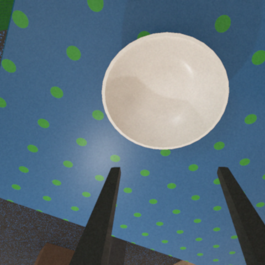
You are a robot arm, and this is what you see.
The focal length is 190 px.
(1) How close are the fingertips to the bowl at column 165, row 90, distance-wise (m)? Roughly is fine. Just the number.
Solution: 0.14
